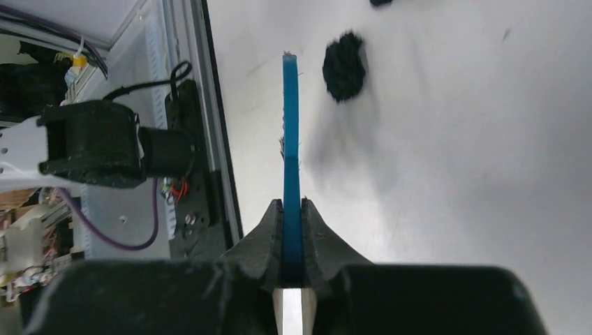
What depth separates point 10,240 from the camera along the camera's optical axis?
0.78m

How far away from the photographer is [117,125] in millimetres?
293

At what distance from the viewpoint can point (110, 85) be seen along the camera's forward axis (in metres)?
0.58

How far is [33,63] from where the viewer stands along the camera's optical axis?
2.02m

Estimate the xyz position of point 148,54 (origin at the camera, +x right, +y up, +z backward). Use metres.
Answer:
(-0.241, 0.187, -0.486)

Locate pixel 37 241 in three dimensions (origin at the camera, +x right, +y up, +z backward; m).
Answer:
(-0.688, -0.190, -0.792)

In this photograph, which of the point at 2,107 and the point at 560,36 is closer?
the point at 560,36

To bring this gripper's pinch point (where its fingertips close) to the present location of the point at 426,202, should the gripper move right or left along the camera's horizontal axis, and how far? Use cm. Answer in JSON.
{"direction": "right", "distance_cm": 9.3}

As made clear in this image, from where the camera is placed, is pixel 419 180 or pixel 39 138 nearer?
pixel 419 180

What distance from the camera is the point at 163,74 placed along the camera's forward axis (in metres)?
0.45

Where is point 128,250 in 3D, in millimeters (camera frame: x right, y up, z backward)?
(-288, -137, -513)

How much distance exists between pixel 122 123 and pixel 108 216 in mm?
364

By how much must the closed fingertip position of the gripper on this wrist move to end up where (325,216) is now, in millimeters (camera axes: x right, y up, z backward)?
(27, -23, -116)

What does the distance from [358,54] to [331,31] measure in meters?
0.04

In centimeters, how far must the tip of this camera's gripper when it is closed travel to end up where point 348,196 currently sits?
11.2

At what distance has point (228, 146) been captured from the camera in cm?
35.3

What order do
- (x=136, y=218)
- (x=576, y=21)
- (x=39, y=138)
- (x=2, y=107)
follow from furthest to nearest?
(x=2, y=107)
(x=136, y=218)
(x=39, y=138)
(x=576, y=21)

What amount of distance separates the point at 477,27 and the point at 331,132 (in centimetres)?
12.6

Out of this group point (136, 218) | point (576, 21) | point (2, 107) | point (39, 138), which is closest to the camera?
point (576, 21)

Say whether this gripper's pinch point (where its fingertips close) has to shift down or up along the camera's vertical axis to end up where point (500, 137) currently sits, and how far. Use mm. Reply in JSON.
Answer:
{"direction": "up", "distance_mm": 38}

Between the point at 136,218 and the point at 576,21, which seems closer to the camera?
the point at 576,21

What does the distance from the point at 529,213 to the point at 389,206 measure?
85 mm

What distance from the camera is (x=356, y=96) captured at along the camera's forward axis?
9.81 inches

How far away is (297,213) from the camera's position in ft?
0.38

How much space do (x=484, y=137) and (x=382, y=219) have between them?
90 millimetres

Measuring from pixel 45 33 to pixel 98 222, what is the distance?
0.36 metres

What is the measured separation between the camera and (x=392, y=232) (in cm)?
22.7
